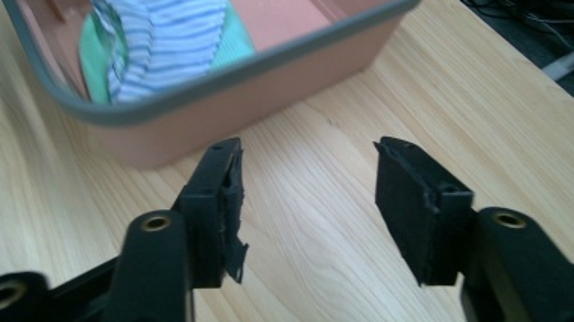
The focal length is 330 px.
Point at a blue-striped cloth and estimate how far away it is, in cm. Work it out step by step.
Location: (160, 14)
Opposite edges: (106, 40), (224, 14)
Size in pixels = √((224 - 106)² + (40 - 14)²) = 121 px
Real size ≈ 9.3 cm
Depth = focal length × real size / size in pixels = 330 × 9.3 / 121 = 25.4 cm
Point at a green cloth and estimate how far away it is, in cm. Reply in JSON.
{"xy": [236, 49], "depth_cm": 25.1}
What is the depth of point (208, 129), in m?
0.23
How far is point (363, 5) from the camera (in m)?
0.30
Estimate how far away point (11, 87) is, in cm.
24.7
